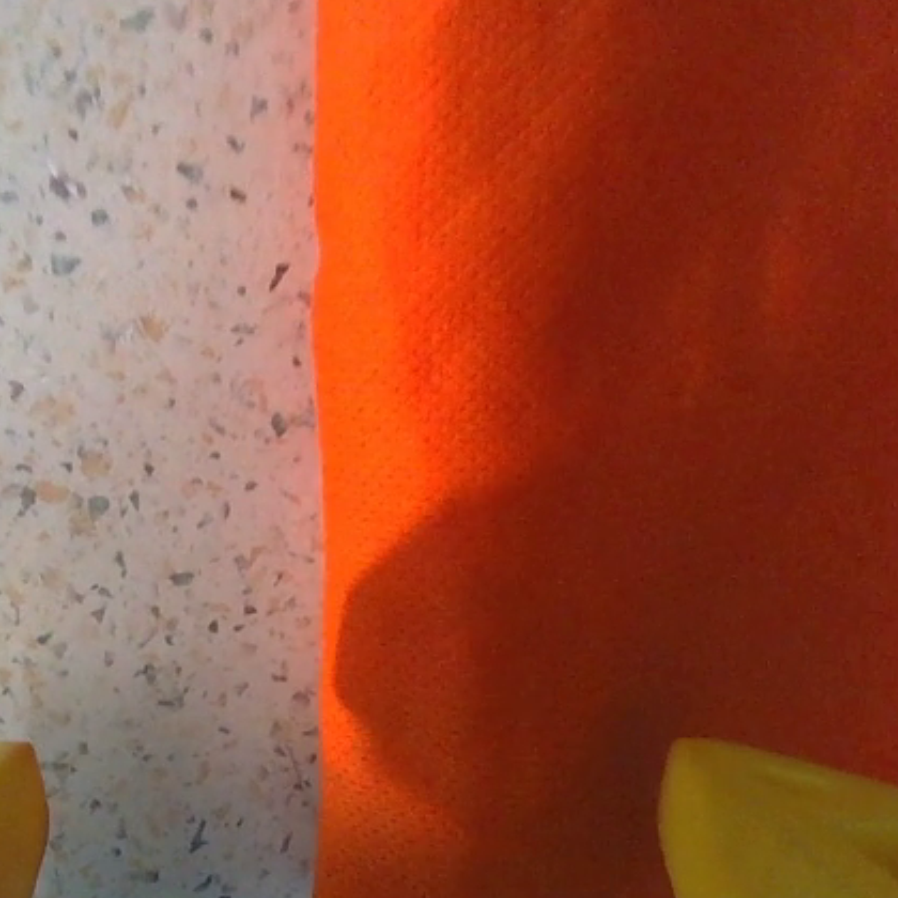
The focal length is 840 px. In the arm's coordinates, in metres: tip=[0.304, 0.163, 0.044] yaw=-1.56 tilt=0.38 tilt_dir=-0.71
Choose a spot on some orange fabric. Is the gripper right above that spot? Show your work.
Orange fabric: at (670, 217)
Where the gripper would land: (315, 711)
Offset right in the picture ≈ 0.043 m
Offset up in the picture ≈ 0.063 m
Picture right, in the arm's axes = (cos(yaw), sin(yaw)) = (cos(-1.56), sin(-1.56)) = (0.011, -1.000)
Picture up, in the arm's axes = (-sin(yaw), cos(yaw)) = (1.000, 0.011)
Move = offset right × picture right + offset up × picture up = 0.043 × (0.011, -1.000) + 0.063 × (1.000, 0.011) = (0.063, -0.042) m
New position = tip + move = (0.304, 0.163) + (0.063, -0.042) = (0.367, 0.121) m
Length of the move = √(0.063² + (-0.042)²) = 0.076 m
Lined up (within 0.02 m)? 0.076 ≥ 0.02, so no
